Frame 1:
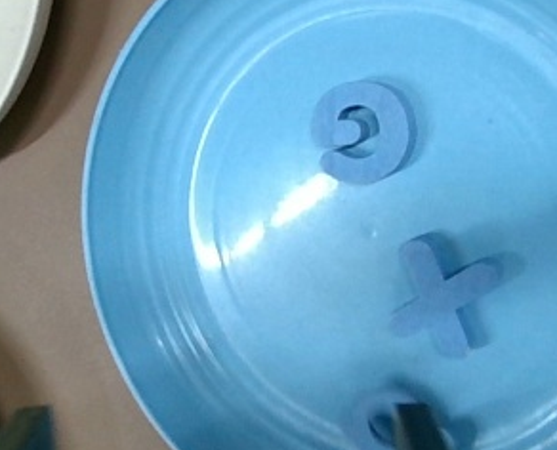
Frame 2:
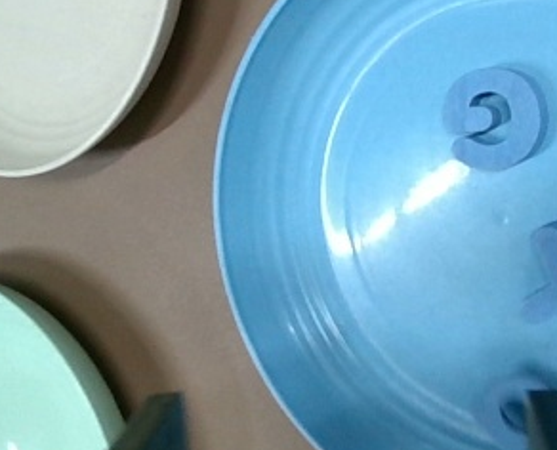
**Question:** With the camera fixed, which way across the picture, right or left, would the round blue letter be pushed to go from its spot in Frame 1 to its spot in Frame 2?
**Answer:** right

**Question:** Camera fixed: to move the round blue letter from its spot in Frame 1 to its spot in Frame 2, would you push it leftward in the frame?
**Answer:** no

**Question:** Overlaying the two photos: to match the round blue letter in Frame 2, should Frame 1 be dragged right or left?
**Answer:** right

